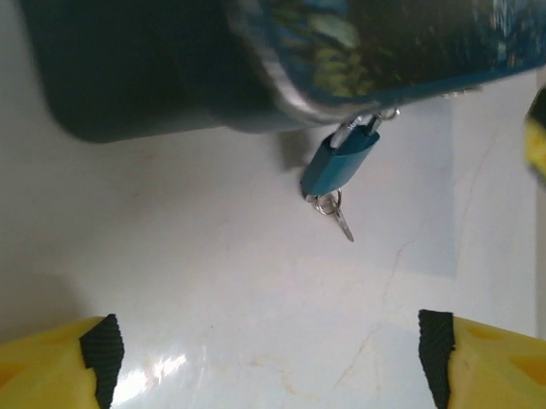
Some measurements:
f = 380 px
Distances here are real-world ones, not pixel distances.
* **d(the point at [196, 276], the point at [296, 319]):** 5.6 centimetres
* **the point at [11, 165] to the point at [46, 199] straight line:** 1.1 centimetres
* **the point at [196, 276] distance to camera:** 12.3 centimetres
* **the point at [11, 165] distance to camera:** 8.4 centimetres
* **more remote of the point at [271, 293] and the point at [46, 199]:** the point at [271, 293]
* **nearer to lens (the point at [482, 266] / the point at [455, 138]):** the point at [455, 138]
* **3D distance between the point at [482, 266] and the point at [271, 293]:** 27.9 centimetres
